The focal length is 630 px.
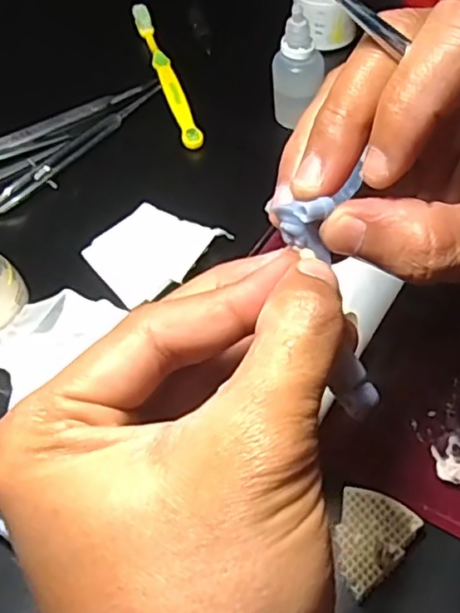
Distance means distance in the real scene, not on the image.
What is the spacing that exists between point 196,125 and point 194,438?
27.7 centimetres

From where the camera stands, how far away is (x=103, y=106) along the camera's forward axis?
1.330 ft

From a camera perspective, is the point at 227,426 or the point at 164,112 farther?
the point at 164,112

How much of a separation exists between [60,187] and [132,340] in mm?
229

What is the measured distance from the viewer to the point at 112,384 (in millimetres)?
161

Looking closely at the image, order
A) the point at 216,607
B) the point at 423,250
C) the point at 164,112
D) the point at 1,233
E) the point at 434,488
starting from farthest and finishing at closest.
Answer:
the point at 164,112 → the point at 1,233 → the point at 434,488 → the point at 423,250 → the point at 216,607

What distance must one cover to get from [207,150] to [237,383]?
0.257 metres

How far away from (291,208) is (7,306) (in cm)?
18.7

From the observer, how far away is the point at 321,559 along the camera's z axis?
0.447ft

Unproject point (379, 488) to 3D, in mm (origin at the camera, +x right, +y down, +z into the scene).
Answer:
(58, 69, 245)

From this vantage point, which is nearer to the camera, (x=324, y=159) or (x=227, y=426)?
(x=227, y=426)

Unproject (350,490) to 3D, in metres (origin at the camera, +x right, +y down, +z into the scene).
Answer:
(0.047, 0.069, 0.245)

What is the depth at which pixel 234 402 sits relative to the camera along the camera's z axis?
0.142m

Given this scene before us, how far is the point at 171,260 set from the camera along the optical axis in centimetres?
32.5

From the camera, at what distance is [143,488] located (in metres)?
0.141

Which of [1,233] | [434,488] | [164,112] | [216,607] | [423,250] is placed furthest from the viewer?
[164,112]

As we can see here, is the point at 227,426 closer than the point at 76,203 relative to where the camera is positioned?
Yes

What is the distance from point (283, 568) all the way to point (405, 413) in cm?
14.2

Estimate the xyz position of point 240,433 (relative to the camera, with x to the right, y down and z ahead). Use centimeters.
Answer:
(0.3, 2.6, 13.5)

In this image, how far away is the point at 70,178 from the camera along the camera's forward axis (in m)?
0.371

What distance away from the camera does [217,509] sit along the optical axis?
0.132m

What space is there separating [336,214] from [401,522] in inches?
5.13

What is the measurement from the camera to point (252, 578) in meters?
0.129
